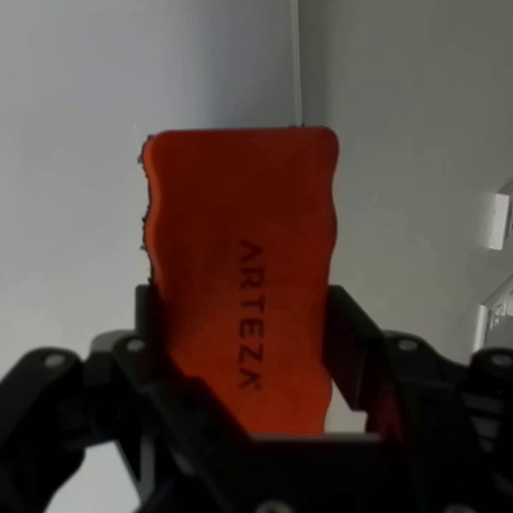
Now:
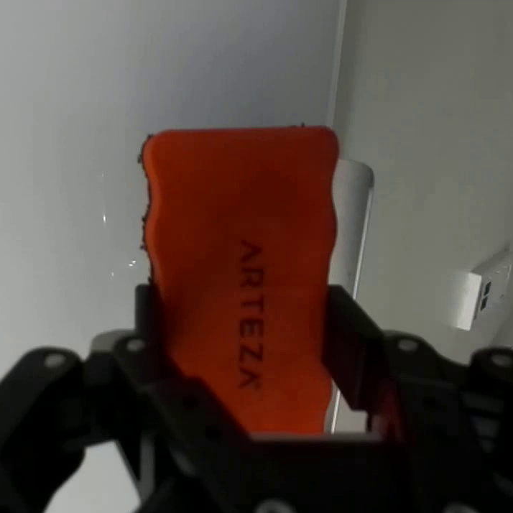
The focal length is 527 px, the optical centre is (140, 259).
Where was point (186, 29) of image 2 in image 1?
[139, 66]
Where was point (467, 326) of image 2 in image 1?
[499, 246]
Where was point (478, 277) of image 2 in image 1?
[506, 197]
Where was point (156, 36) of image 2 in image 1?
[111, 82]
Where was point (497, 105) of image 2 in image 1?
[506, 21]
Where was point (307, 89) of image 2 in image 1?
[272, 79]
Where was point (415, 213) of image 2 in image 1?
[419, 154]
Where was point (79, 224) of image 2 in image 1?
[71, 253]
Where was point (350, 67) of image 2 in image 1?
[319, 41]
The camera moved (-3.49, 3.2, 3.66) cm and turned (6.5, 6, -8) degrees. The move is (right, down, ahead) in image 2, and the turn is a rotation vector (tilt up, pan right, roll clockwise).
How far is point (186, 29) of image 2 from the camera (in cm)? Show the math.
Same point in image 1: (139, 66)
Lens distortion: small
Corrected for the turn = (139, 66) rotated by (-6.5, -6, 8) degrees = (107, 129)
Shift in y = 129 - 29 = 100 px
Pixels from centre = 129 - 259 = -130 px
Depth = (focal length * move down - pixels from centre * move ahead) / shift = (527 * 3.2 - (-130) * 3.66) / 100 = (1686.4 - (-475.8)) / 100 = 2162.2 / 100 = 21.6 cm
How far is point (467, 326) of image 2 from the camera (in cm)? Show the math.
Same point in image 1: (499, 246)
Lens distortion: small
Corrected for the turn = (499, 246) rotated by (-6.5, -6, 8) degrees = (420, 349)
Shift in x = 420 - 467 = -47 px
Pixels from centre = 420 - 140 = 280 px
Depth = (focal length * move right - pixels from centre * move ahead) / shift = (527 * (-3.49) - 280 * 3.66) / (-47) = (-1839.23 - 1024.8) / (-47) = -2864.03 / (-47) = 60.9 cm
